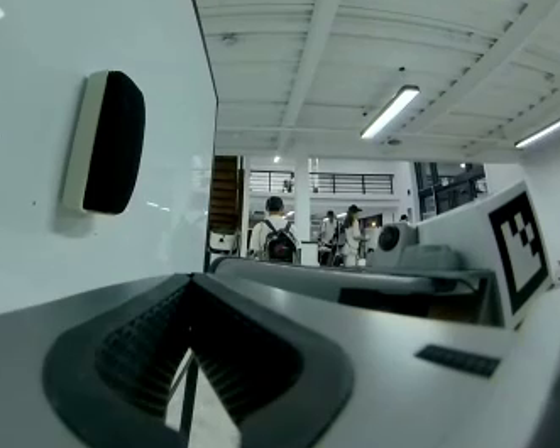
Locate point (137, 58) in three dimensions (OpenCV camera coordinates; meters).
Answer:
(-0.153, -0.187, 0.216)

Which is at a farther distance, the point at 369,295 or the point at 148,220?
the point at 148,220

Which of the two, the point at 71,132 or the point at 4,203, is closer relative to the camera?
the point at 4,203

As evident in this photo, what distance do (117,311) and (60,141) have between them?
0.139 metres

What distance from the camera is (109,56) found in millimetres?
160

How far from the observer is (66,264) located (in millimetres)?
153

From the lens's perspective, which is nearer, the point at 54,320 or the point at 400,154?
the point at 54,320

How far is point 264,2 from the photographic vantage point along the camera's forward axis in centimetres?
149.5

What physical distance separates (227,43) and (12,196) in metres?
2.411

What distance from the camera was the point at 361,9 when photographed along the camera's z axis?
1628 millimetres

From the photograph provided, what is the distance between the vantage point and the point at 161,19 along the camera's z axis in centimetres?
26.2

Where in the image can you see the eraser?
[107, 142]

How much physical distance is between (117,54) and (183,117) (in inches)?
10.53

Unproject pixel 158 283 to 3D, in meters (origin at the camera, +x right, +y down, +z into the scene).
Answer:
(-0.047, 0.026, 0.097)

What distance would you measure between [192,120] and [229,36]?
1.909m

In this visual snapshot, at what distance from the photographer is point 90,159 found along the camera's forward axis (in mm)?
141

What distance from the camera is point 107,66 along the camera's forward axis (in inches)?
6.35

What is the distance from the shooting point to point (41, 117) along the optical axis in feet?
0.334
